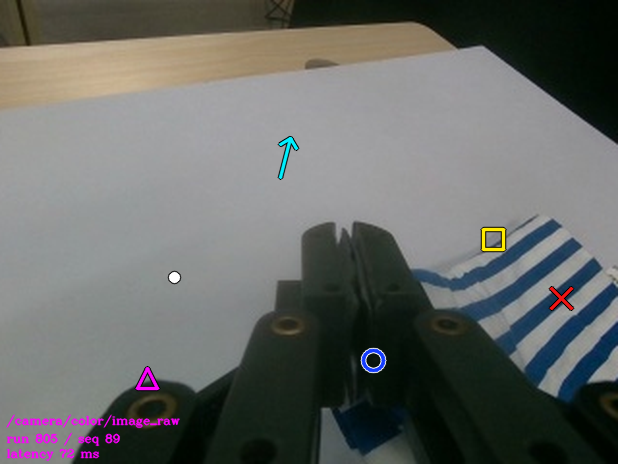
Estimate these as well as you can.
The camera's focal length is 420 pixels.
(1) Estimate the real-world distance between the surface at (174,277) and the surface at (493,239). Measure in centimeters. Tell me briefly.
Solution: ~21.5 centimeters
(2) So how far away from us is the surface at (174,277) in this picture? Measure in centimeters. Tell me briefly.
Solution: Estimated at 20.8 centimeters.
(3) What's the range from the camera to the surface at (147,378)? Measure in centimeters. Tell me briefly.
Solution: About 17.6 centimeters.
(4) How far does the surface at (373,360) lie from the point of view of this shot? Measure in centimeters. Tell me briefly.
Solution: 7.8 centimeters or so.
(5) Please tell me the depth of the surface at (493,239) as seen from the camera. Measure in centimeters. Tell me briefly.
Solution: Its depth is about 29.4 centimeters.
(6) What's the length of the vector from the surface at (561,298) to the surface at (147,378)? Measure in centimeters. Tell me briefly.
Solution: About 24.6 centimeters.
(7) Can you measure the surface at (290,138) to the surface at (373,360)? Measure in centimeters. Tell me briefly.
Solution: Looks like 24.5 centimeters.
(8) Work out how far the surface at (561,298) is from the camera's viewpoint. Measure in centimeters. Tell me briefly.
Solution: Close to 26.6 centimeters.
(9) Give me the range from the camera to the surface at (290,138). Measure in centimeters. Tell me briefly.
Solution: I'd say 30.4 centimeters.
